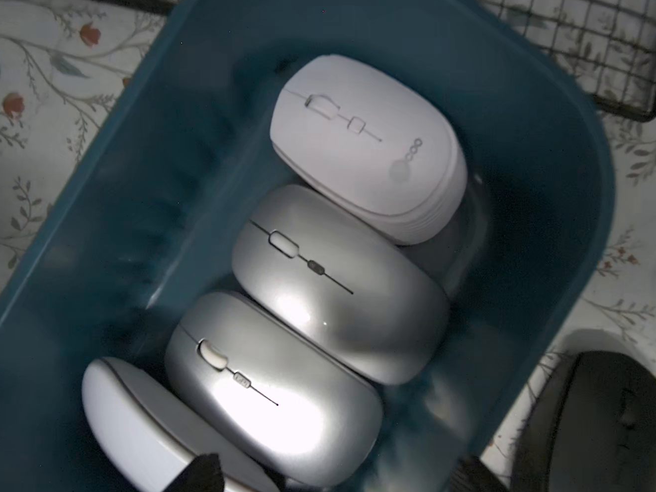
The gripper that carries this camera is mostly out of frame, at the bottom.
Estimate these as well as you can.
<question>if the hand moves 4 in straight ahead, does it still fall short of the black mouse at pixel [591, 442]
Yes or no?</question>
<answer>No</answer>
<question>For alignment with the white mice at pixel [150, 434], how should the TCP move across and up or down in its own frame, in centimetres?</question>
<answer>The sideways and vertical offset from the gripper's axis to the white mice at pixel [150, 434] is 8.2 cm to the left and 2.9 cm down.</answer>
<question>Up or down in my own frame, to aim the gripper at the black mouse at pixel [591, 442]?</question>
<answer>In gripper coordinates, pointing straight at the black mouse at pixel [591, 442] requires the gripper to move down.</answer>
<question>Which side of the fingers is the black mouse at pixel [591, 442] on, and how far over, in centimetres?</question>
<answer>Maybe 11.8 cm to the right.</answer>
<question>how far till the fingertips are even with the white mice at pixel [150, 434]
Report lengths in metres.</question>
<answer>Looks like 0.037 m.</answer>
